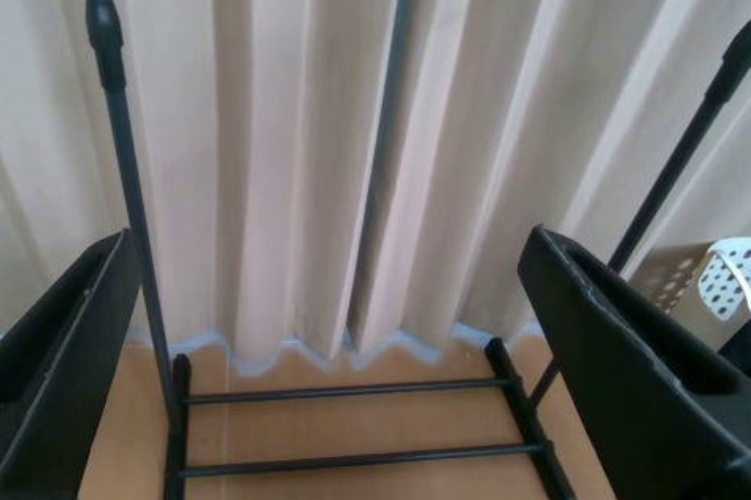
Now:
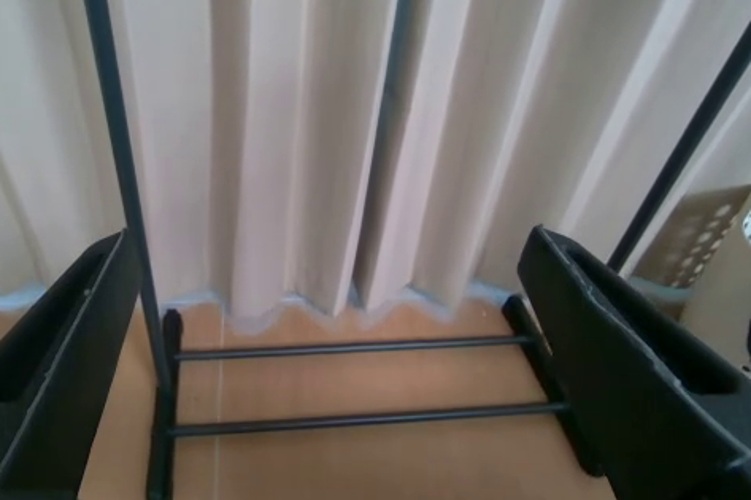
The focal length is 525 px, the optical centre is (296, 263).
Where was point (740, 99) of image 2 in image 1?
[693, 175]
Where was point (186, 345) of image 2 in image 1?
[194, 389]
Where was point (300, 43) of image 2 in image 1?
[297, 133]
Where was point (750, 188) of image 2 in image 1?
[707, 246]
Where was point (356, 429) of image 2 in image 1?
[349, 469]
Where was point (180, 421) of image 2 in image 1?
[189, 463]
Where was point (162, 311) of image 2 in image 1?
[172, 355]
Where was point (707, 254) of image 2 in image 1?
[673, 301]
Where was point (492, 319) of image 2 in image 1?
[476, 362]
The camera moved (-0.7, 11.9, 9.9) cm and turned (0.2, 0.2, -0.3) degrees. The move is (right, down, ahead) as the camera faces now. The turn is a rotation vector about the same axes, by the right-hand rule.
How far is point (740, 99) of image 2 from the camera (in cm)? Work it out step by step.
In image 1: (693, 175)
Lens distortion: small
Corrected for the turn = (693, 175) rotated by (-0.2, -0.2, 0.3) degrees = (690, 179)
Shift in y = 179 - 99 = 80 px
Pixels from centre = 179 - 263 = -84 px
Depth = (focal length * move down - pixels from centre * move ahead) / shift = (525 * 11.9 - (-84) * 9.9) / 80 = (6247.5 - (-831.6)) / 80 = 7079.1 / 80 = 88.5 cm
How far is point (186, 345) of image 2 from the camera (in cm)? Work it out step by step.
In image 1: (194, 389)
Lens distortion: small
Corrected for the turn = (194, 389) rotated by (-0.2, -0.2, 0.3) degrees = (191, 390)
Shift in y = 390 - 345 = 45 px
Pixels from centre = 390 - 263 = 127 px
Depth = (focal length * move down - pixels from centre * move ahead) / shift = (525 * 11.9 - 127 * 9.9) / 45 = (6247.5 - 1257.3) / 45 = 4990.2 / 45 = 110.9 cm
